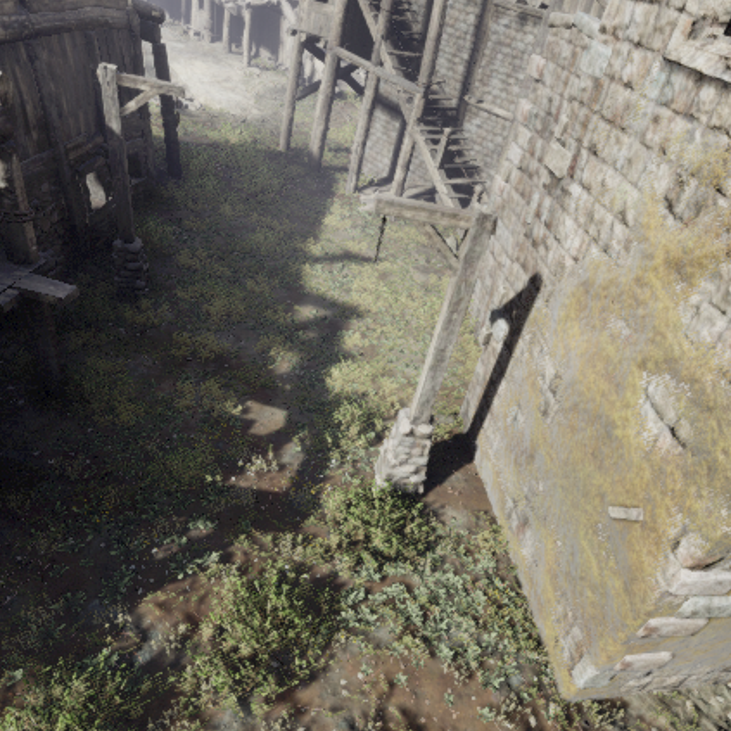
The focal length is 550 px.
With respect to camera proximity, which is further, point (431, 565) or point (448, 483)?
point (448, 483)

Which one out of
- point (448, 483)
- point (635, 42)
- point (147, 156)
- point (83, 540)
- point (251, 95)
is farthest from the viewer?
point (251, 95)

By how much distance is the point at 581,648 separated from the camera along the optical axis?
6545 mm

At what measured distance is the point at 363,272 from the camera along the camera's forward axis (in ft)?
56.2

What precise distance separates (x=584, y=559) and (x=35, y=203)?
13.2m

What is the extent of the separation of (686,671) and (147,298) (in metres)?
13.3

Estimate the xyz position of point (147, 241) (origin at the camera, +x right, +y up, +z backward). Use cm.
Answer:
(-595, 335, -1615)

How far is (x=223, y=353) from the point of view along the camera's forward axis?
12.8 meters

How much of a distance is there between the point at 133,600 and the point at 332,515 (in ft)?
10.6

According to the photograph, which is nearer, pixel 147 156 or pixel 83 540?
pixel 83 540

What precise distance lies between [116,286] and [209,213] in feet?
18.8

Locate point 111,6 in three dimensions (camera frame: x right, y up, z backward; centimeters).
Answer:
(-628, 892, -1524)

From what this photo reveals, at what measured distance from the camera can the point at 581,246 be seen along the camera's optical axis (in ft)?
24.7

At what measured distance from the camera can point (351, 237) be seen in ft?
63.4

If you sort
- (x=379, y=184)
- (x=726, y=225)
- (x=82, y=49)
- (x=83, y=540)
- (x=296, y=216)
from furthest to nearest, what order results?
(x=379, y=184)
(x=296, y=216)
(x=82, y=49)
(x=83, y=540)
(x=726, y=225)

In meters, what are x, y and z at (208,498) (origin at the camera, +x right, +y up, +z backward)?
(-2.63, -2.28, -9.40)

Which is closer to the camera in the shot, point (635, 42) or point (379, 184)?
point (635, 42)

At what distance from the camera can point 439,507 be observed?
9522 millimetres

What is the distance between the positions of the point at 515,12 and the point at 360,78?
1694 cm

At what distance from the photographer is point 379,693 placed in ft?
22.3

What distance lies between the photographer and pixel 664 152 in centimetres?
608

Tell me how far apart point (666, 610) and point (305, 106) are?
30.1 m

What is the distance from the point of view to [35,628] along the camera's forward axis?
723 cm
